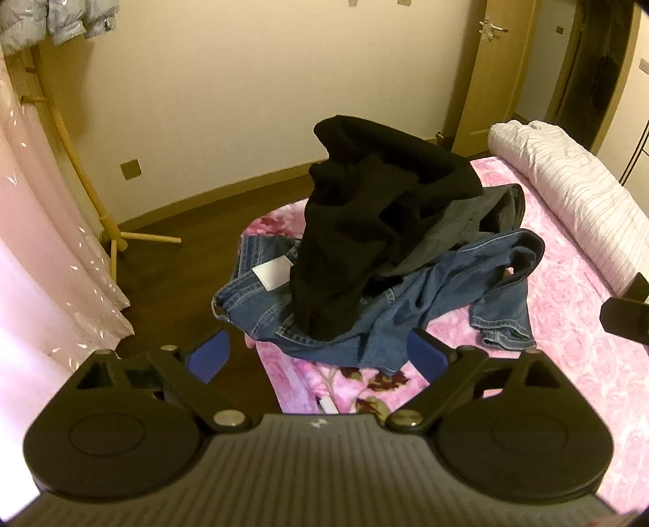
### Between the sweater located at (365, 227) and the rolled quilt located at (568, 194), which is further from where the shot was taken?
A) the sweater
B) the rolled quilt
B

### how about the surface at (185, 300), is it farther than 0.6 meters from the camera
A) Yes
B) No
A

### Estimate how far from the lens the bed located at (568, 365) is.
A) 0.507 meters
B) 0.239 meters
A

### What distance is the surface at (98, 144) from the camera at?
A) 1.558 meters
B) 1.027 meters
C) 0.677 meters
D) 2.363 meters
B

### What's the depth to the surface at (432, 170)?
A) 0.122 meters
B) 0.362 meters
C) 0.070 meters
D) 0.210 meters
B

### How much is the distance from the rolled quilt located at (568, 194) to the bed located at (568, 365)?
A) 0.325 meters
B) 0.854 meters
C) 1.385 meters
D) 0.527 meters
D

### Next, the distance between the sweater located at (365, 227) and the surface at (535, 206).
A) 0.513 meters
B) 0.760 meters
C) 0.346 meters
B

